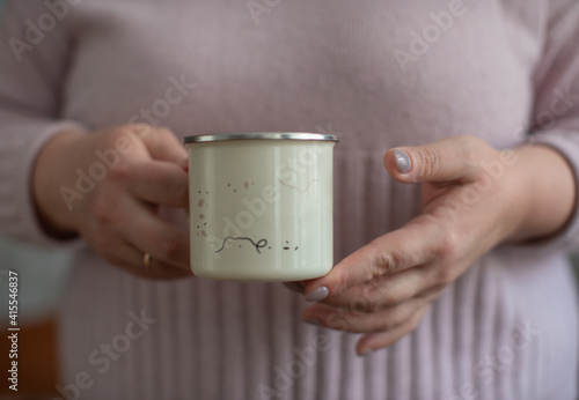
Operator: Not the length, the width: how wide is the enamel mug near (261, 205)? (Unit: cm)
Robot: Approximately 8 centimeters
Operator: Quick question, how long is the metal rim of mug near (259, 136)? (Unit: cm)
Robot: Approximately 8 centimeters
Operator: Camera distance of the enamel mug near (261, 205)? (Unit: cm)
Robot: Approximately 42 centimeters
